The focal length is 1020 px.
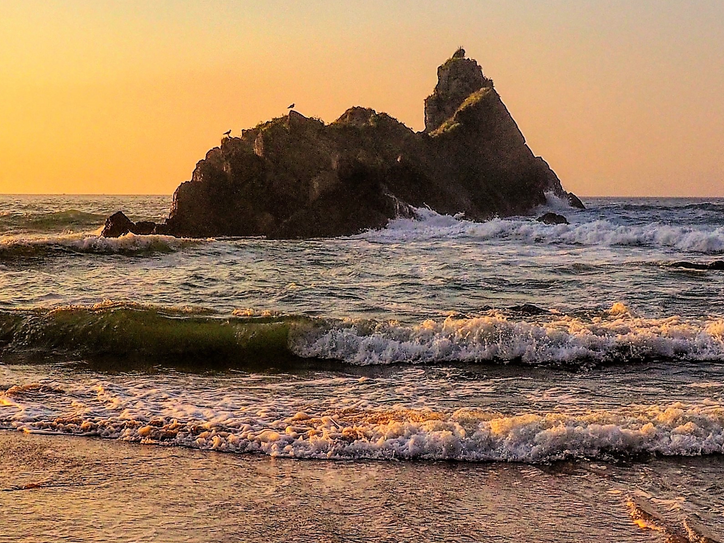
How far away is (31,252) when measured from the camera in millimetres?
33109

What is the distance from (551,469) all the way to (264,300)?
11.5 metres

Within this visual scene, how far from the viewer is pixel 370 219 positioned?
2132 inches

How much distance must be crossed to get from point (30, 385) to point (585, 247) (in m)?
33.3

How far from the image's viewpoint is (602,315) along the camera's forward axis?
1725 cm

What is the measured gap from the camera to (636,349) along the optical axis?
1369cm

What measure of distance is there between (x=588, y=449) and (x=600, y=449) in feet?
0.32

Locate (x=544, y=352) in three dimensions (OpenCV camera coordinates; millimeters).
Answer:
(2257, 1021, 13336)

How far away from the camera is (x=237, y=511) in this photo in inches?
245

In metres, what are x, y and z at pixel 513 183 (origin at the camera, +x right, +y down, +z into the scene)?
(9.74, -5.81, 68.93)

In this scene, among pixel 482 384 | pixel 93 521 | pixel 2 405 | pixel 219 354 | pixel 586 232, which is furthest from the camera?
pixel 586 232

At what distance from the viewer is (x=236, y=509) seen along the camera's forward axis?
627 cm

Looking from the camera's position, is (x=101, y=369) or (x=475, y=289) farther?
(x=475, y=289)

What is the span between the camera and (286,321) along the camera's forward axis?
14.9 m

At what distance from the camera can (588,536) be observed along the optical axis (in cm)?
596

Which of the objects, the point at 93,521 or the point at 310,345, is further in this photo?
the point at 310,345

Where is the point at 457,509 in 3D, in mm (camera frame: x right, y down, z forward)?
(569, 1475, 6468)

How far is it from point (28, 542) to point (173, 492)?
1.43m

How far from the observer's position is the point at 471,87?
72267 mm

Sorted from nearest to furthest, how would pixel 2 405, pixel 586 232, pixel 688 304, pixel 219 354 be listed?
pixel 2 405
pixel 219 354
pixel 688 304
pixel 586 232

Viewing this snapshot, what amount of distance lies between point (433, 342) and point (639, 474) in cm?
610

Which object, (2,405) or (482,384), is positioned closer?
(2,405)

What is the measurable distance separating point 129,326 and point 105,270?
12.7 metres
